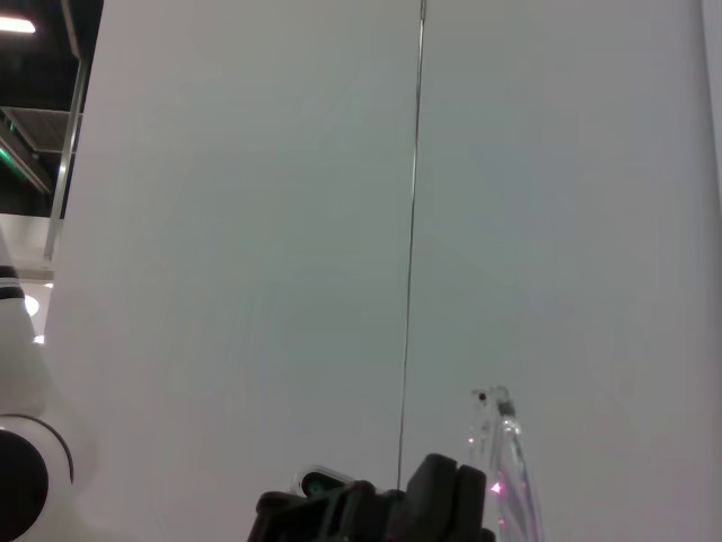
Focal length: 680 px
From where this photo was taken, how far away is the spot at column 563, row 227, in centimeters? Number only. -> 75.7
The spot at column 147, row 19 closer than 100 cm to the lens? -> Yes.
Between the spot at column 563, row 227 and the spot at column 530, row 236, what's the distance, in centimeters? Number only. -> 3.8
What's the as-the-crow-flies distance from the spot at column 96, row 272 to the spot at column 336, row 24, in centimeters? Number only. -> 38.6
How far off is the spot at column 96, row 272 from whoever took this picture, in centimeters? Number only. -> 73.7
